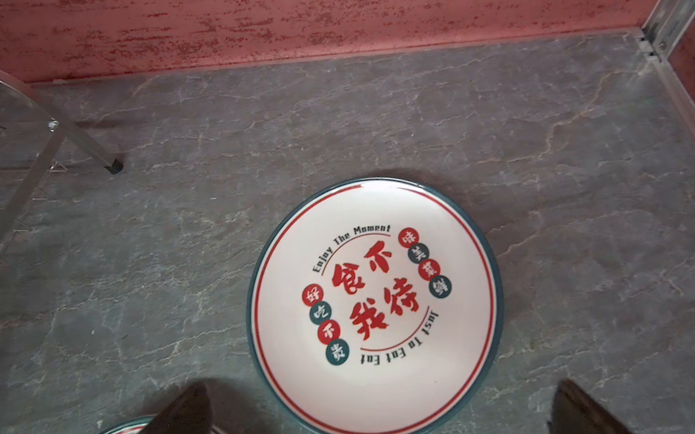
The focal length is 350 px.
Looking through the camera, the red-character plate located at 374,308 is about 0.294 m away.
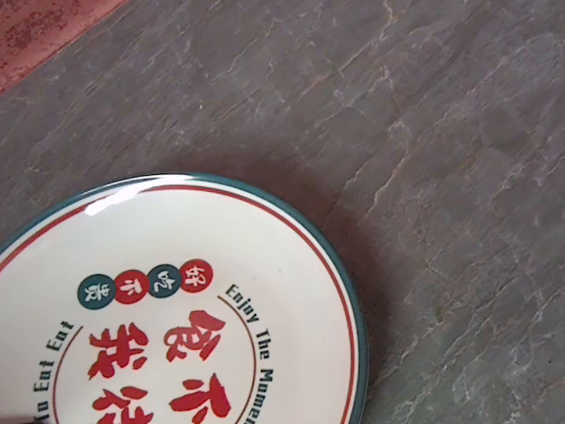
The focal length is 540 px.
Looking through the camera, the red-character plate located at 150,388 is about 0.311 m away.
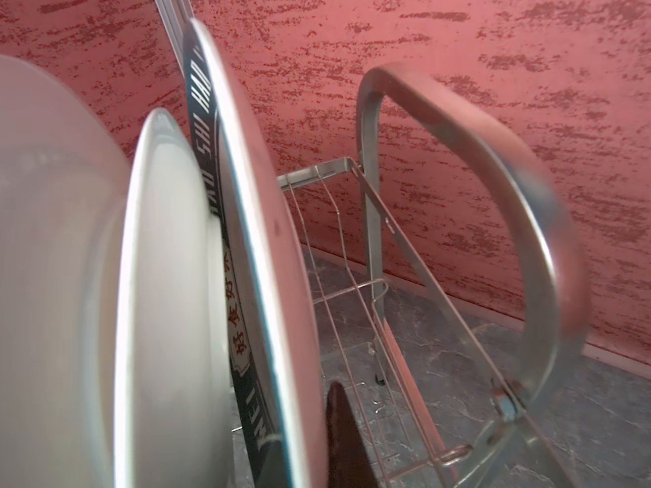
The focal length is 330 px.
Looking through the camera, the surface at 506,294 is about 0.508 m away.
